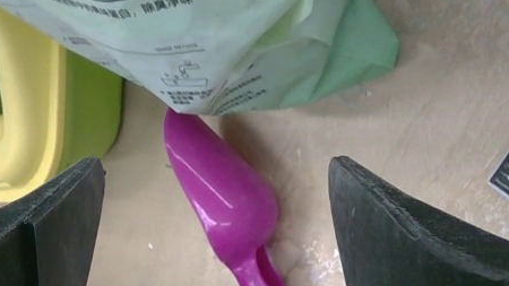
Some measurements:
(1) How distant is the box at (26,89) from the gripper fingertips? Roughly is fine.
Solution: About 26 centimeters.
